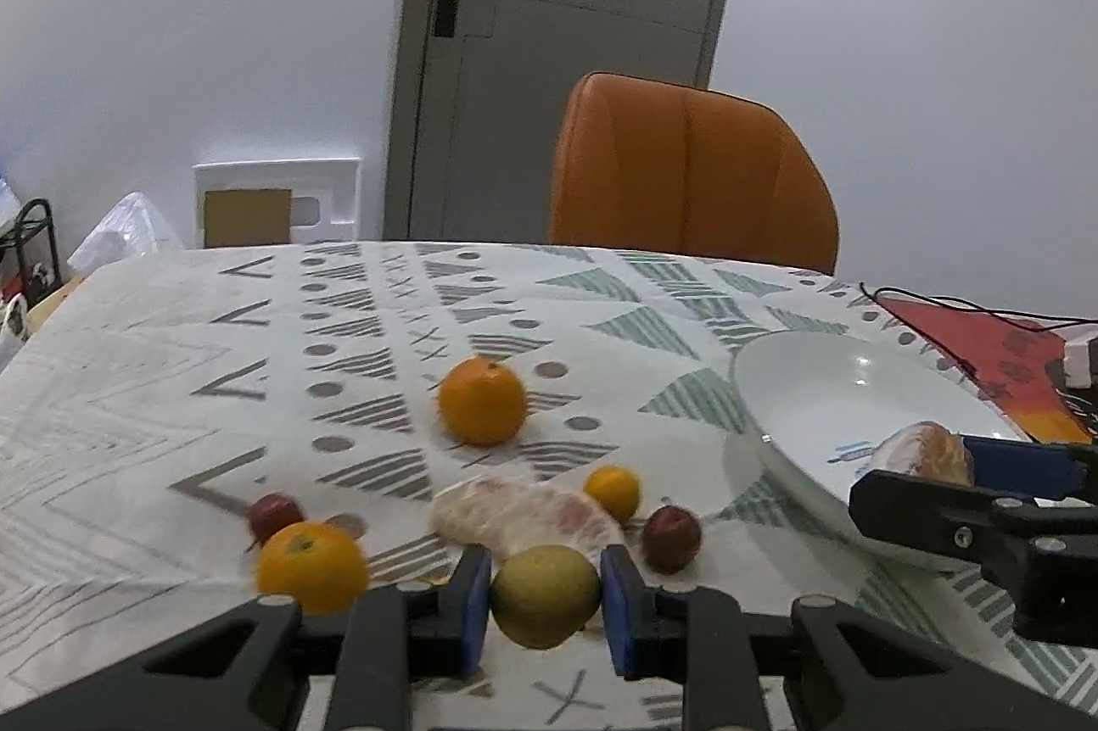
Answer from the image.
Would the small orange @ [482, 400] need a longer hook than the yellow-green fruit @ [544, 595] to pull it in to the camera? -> yes
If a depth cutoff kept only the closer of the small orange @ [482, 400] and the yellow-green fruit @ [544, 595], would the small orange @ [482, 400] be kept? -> no
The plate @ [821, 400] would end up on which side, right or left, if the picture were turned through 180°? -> left
